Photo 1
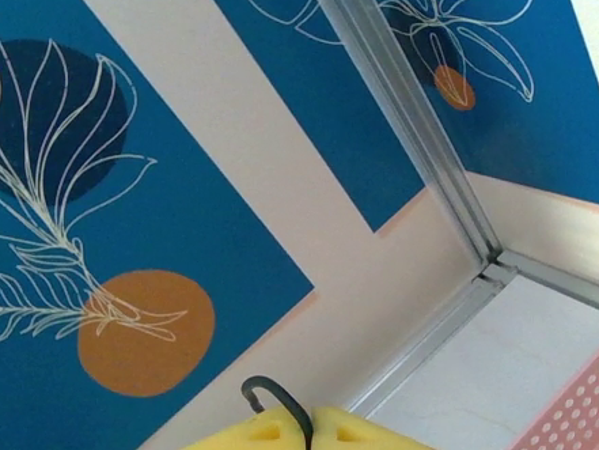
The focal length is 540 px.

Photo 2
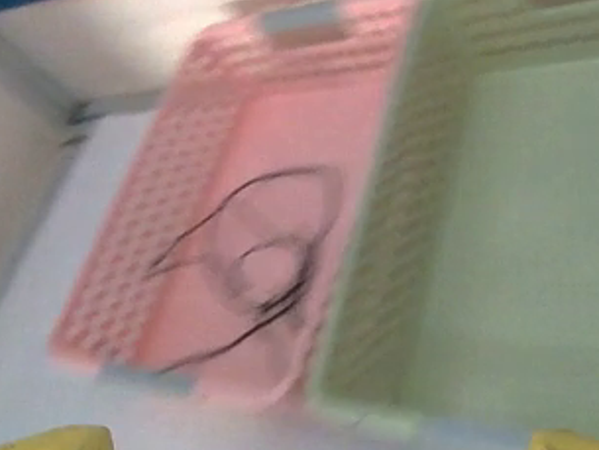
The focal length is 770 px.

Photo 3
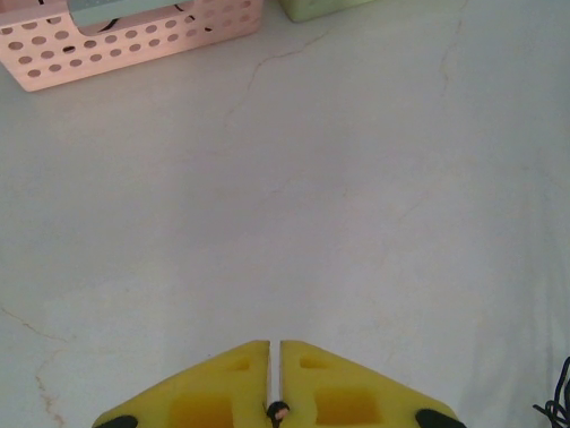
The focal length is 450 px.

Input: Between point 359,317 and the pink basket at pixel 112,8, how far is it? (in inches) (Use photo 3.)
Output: Just about 9.9 inches.
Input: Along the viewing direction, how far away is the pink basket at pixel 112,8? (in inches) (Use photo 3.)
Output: I'd estimate 10.4 inches.
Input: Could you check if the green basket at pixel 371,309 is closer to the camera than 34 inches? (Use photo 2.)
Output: Yes.
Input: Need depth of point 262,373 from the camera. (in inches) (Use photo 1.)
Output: Roughly 27.5 inches.
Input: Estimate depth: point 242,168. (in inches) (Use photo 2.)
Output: It's roughly 25.0 inches from the lens.
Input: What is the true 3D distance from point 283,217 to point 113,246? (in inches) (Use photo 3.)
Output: Best guess: 4.6 inches.
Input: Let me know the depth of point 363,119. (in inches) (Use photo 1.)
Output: It's about 26.3 inches away.
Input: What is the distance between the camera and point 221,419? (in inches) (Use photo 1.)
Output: Somewhere near 27.2 inches.
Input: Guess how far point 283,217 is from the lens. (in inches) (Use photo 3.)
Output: Estimated at 12.5 inches.
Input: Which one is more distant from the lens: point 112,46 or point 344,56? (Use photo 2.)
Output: Point 112,46 is the more distant one.
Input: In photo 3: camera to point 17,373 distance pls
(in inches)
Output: Close to 10.5 inches.
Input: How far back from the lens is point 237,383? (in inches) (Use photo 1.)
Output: Close to 27.1 inches.
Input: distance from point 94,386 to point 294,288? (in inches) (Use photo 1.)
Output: Estimated: 10.4 inches.
